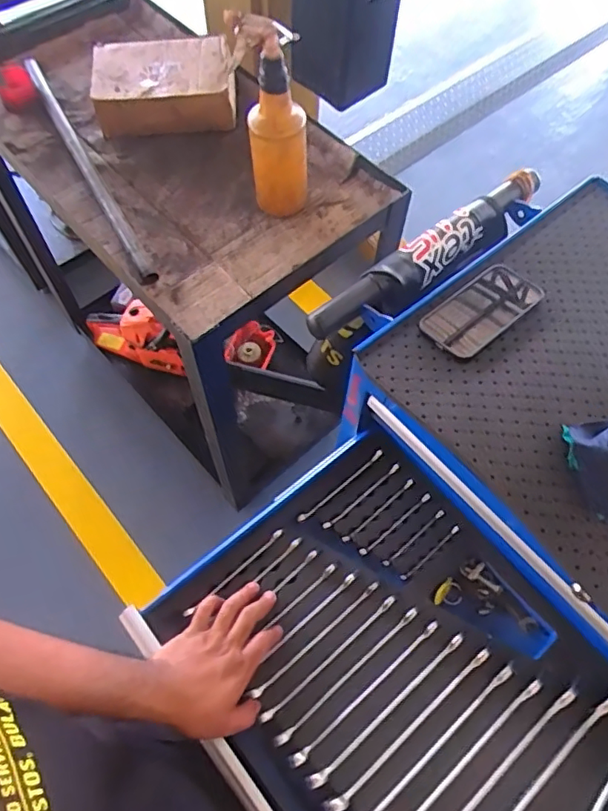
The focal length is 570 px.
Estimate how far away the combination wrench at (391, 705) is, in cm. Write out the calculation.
Edge pixels: (312, 785), (463, 638)
Actual span across the view ≈ 22.8 cm
Apparent span = sqrt((463 - 312)^2 + (785 - 638)^2) = 211 px
Distance from the camera = focal length * actual span / apparent span = 570 * 22.8 / 211 = 61.6 cm
